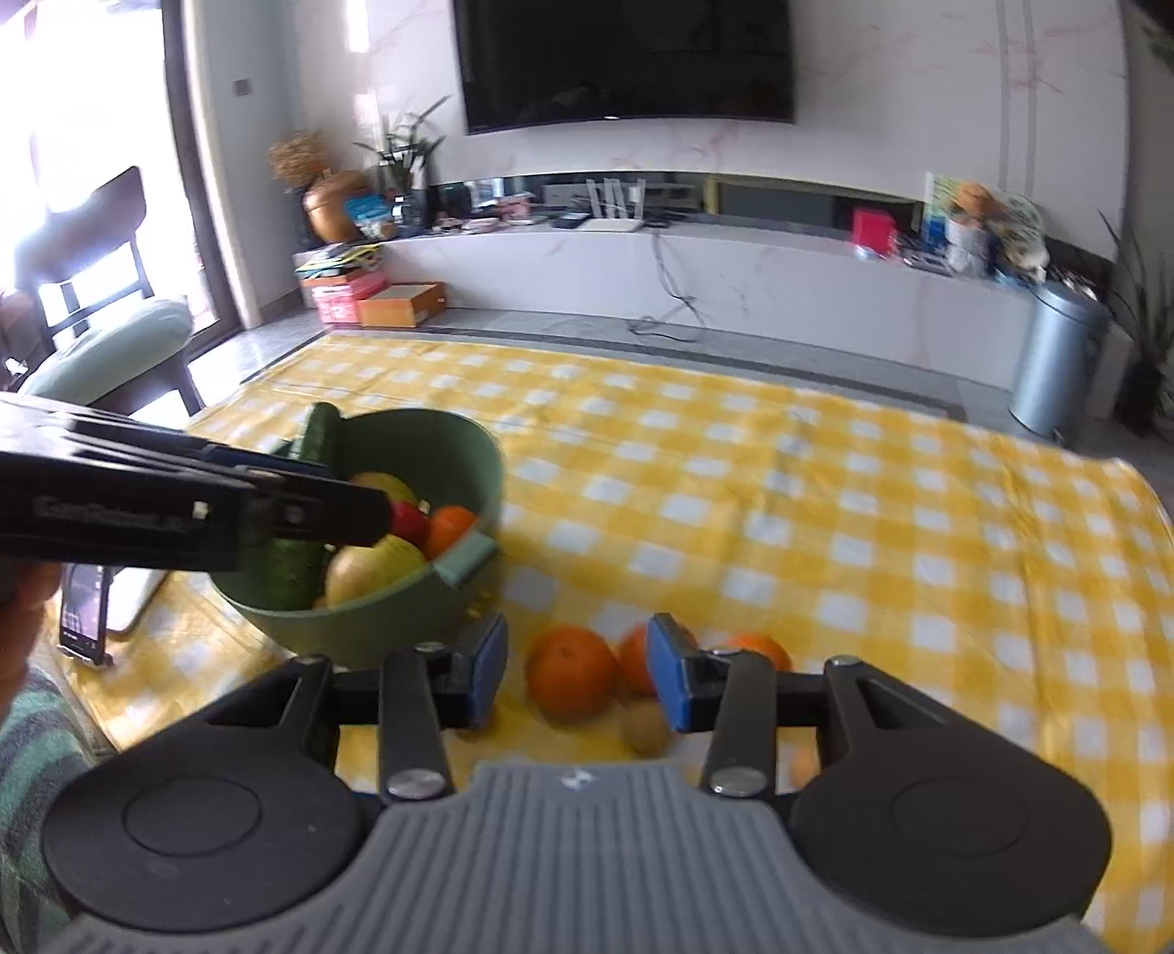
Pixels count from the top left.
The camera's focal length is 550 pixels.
Keeping the green cushion seen at (148, 329) where it is, which way must the orange seen at (572, 667) be moved to reach it, right or left?
(1) right (2) left
Answer: 2
If the robot picked up the yellow checked cloth seen at (1004, 574), which horizontal direction would it need to carry it to reach the orange seen at (572, 667)?
(1) right (2) left
Answer: 2
Left or right: which way does the green bowl seen at (442, 455) travel to reach the green cushion seen at (148, 329) in this shot?
(1) left (2) right
Answer: 1
From the camera's viewpoint, does the green bowl seen at (442, 455) sit closer or farther than the green cushion seen at (148, 329)?
(1) closer (2) farther
Answer: 1
Which way, up or down in the image, would the orange seen at (572, 667) have to slide to end up at the green cushion seen at (148, 329)?
(1) down (2) up
Answer: 2
